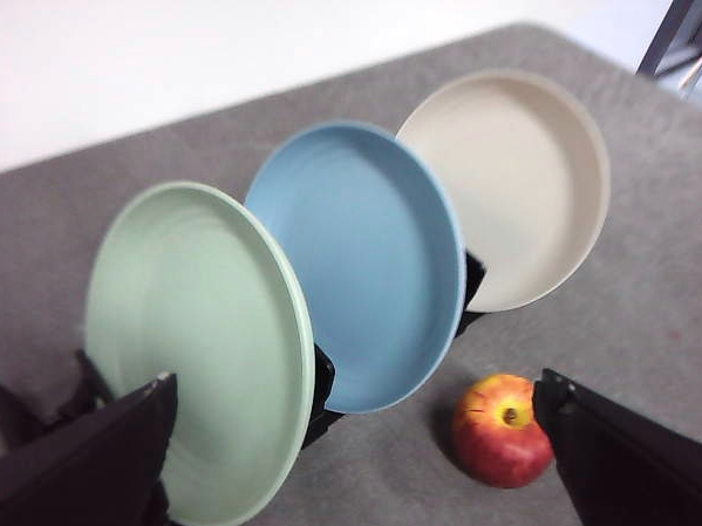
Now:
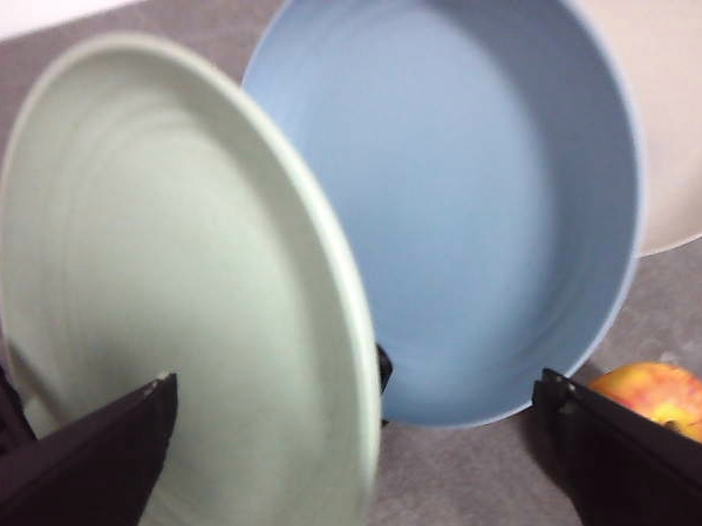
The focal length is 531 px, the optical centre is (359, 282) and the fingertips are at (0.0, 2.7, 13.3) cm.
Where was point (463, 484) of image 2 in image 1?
[387, 460]
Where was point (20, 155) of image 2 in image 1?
[112, 242]
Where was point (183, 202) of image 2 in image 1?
[212, 268]
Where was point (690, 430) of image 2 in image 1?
[524, 414]
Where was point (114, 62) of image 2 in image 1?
[174, 194]
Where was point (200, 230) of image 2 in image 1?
[221, 284]
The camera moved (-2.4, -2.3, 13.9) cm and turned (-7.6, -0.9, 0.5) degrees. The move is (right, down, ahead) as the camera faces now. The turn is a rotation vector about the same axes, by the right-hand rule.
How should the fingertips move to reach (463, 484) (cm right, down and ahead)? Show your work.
In image 1: (387, 460)
Lens distortion: small
Corrected for the turn = (387, 460) rotated by (7.6, 0.9, -0.5) degrees = (395, 384)
Disparity in y = 384 - 484 = -100 px
Pixels from centre = 384 - 282 = 102 px
Depth = (focal length * move down - pixels from centre * move ahead) / disparity = (531 * (-2.3) - 102 * 13.9) / (-100) = (-1221.3 - 1417.8) / (-100) = -2639.1 / (-100) = 26.4 cm
Right of the camera = (x - centre x) * depth / focal length = (463 - 359) * 26.4 / 531 = 5.2 cm
Down from the camera = (y - centre y) * depth / focal length = (484 - 282) * 26.4 / 531 = 10.0 cm
From the fingertips = (right, down, depth) - fingertips = (5.2, 10.0, 26.4) - (0.0, 2.7, 13.3) = (5.2, 7.3, 13.1) cm
Between the fingers? no
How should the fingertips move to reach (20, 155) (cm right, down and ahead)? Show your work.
In image 1: (112, 242)
Lens distortion: small
Corrected for the turn = (112, 242) rotated by (7.6, 0.9, -0.5) degrees = (117, 173)
Disparity in x = 117 - 20 = 97 px
Pixels from centre = 117 - 359 = -242 px
Depth = (focal length * move right - pixels from centre * move ahead) / disparity = (531 * (-2.4) - (-242) * 13.9) / 97 = (-1274.4 - (-3363.8)) / 97 = 2089.4 / 97 = 21.5 cm
Right of the camera = (x - centre x) * depth / focal length = (20 - 359) * 21.5 / 531 = -13.7 cm
Down from the camera = (y - centre y) * depth / focal length = (155 - 282) * 21.5 / 531 = -5.1 cm
From the fingertips = (right, down, depth) - fingertips = (-13.7, -5.1, 21.5) - (0.0, 2.7, 13.3) = (-13.7, -7.8, 8.2) cm
Between the fingers? no
